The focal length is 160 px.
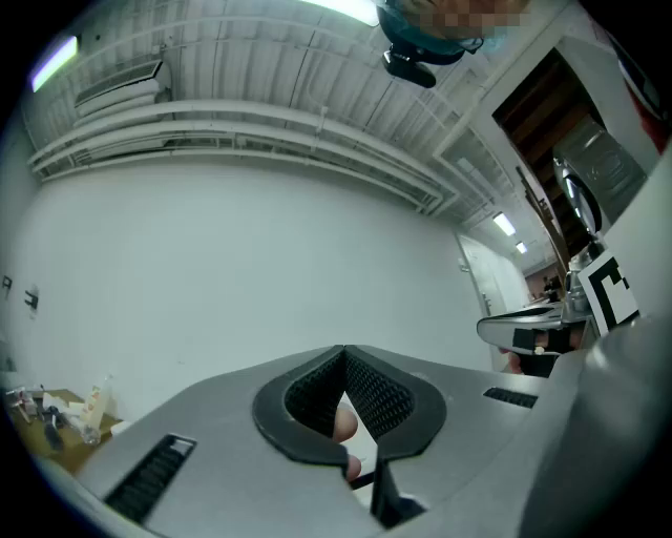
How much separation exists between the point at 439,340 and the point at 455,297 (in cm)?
56.0

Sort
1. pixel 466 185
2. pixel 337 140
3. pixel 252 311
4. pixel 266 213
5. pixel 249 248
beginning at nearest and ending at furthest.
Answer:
pixel 252 311 < pixel 249 248 < pixel 266 213 < pixel 337 140 < pixel 466 185

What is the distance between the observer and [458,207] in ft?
6.460

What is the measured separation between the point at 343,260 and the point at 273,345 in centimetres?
66.4

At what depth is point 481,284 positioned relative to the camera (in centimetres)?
177.9

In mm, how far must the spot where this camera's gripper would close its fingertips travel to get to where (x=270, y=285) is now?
795

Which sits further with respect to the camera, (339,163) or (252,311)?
(339,163)

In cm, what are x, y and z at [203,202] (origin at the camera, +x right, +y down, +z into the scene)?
(-91.9, -44.9, 85.0)

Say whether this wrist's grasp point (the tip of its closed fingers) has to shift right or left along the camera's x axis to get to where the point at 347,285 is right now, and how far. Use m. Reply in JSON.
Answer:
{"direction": "right", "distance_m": 0.051}

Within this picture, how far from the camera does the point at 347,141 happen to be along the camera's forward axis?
49.43 inches

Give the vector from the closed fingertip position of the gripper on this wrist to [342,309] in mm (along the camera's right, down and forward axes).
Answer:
(23, 190, 793)

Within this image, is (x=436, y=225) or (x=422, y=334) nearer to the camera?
(x=422, y=334)

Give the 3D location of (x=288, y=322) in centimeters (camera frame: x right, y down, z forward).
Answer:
(-25.1, 27.7, 76.5)

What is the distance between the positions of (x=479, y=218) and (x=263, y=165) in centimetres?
308.7

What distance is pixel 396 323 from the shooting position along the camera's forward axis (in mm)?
996

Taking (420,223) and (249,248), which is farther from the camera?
(420,223)

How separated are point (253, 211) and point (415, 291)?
1.335 metres

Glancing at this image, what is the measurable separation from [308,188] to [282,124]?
0.661 m

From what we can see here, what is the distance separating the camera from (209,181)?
930mm

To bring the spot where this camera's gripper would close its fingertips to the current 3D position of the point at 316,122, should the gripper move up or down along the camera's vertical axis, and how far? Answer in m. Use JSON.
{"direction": "up", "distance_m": 1.070}

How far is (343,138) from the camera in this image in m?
1.225

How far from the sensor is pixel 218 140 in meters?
0.914

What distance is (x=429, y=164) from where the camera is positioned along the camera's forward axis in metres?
1.407

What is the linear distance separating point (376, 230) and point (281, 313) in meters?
0.995

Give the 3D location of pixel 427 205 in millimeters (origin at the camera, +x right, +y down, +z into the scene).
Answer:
(1108, -765, 1723)

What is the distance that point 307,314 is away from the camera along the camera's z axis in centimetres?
81.7

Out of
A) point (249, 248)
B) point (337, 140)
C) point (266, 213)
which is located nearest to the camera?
point (249, 248)
